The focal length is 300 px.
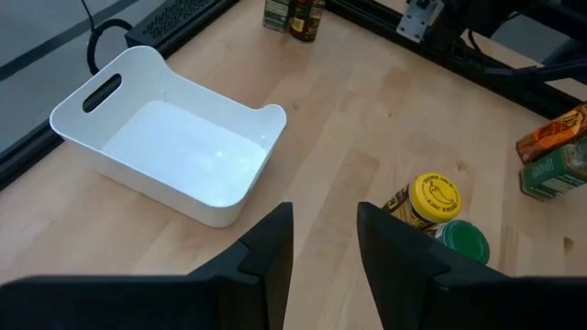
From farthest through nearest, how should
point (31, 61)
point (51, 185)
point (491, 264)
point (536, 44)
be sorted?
point (31, 61) → point (536, 44) → point (491, 264) → point (51, 185)

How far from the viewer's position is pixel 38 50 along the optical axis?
1421 millimetres

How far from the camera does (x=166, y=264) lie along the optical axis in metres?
0.30

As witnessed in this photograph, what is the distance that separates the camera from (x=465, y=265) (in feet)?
0.20

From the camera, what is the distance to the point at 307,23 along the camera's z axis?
497 millimetres

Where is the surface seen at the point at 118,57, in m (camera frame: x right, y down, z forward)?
(-0.190, -0.119, 0.316)

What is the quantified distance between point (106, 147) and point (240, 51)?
0.814 ft

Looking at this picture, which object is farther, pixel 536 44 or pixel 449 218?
pixel 536 44

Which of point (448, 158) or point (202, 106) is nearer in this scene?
point (202, 106)

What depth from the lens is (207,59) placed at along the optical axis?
453 millimetres

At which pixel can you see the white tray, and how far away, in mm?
(166, 137), 366 mm

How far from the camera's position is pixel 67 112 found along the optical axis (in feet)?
0.92

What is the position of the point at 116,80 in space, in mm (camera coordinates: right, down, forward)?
(-203, -99, 332)

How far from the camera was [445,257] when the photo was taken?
0.07 metres

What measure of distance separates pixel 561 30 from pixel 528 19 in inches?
2.98

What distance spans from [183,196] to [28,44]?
5.840 feet

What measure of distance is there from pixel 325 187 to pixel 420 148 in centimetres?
17.5

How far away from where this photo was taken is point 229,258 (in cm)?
6.5
